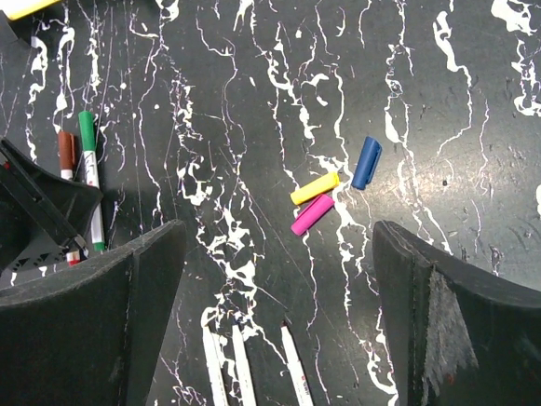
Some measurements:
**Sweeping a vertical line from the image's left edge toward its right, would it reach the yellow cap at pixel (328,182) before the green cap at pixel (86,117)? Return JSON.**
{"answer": "no"}

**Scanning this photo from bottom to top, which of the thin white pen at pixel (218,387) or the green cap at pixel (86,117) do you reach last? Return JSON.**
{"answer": "the green cap"}

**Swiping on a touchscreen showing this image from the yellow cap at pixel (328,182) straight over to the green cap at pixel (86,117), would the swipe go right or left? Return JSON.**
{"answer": "left"}

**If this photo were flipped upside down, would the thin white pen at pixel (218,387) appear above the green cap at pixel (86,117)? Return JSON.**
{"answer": "yes"}

